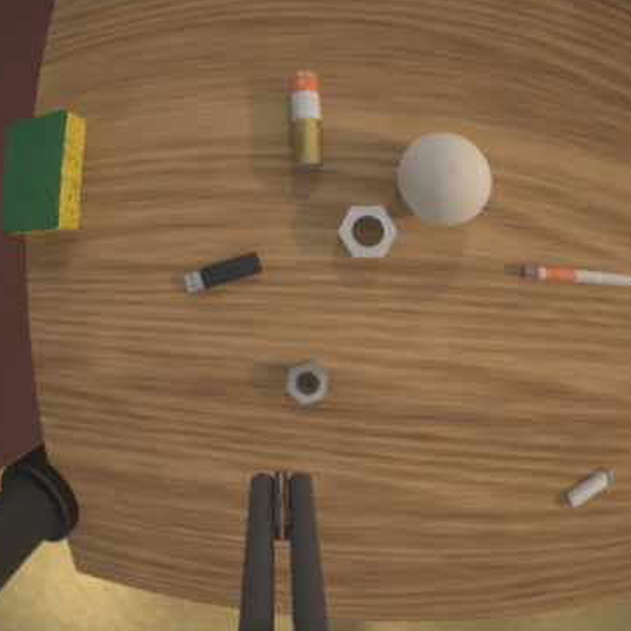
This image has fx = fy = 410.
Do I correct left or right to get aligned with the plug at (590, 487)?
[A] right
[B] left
[A] right
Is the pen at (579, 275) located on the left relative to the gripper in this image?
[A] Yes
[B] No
[B] No
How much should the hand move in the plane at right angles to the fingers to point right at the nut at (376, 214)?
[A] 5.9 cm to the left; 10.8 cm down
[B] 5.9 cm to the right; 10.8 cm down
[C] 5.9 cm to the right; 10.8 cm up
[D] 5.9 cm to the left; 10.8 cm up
[C] 5.9 cm to the right; 10.8 cm up
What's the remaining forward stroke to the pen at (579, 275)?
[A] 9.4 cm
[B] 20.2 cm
[A] 9.4 cm
